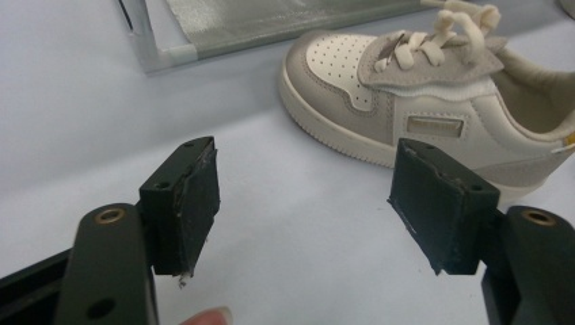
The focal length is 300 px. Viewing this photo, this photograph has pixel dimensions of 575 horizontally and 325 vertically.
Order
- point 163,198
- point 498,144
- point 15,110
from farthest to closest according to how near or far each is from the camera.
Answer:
point 15,110 → point 498,144 → point 163,198

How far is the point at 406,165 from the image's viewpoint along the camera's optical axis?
0.096 meters

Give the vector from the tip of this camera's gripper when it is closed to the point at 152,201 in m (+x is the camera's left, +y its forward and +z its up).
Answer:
(0.038, -0.036, -0.014)

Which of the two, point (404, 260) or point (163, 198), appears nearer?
point (163, 198)

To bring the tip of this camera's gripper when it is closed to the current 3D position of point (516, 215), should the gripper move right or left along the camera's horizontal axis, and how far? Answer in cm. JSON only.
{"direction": "right", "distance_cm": 4.9}

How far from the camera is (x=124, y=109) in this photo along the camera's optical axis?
174 mm

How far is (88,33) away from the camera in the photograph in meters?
0.201

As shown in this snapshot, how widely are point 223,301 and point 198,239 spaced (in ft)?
0.191

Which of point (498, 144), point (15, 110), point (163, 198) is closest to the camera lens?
point (163, 198)

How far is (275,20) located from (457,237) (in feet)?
0.703

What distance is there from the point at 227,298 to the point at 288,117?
0.110 m

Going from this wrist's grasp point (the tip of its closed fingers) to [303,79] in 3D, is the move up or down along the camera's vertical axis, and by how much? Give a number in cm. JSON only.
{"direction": "up", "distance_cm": 4.4}

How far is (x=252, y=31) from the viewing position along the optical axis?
0.222 m

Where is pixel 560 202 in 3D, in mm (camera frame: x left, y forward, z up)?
(-173, 185, -25)

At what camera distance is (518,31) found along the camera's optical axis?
0.288m

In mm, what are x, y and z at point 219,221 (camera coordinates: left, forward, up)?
(34, 147, -29)

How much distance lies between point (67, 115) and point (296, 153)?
13.2 cm

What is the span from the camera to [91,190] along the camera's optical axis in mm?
146

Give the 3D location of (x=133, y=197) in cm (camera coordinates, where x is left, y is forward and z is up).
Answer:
(7.7, 14.7, -1.7)

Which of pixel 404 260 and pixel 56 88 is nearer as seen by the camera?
pixel 404 260

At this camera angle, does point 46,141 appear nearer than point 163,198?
No

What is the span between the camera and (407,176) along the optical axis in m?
0.095

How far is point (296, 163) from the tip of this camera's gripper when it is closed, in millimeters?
64

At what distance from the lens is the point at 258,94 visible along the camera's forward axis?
195mm

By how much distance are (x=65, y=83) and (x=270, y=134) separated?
0.128m

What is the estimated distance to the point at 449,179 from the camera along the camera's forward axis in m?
0.078

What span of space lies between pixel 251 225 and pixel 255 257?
1.6 cm
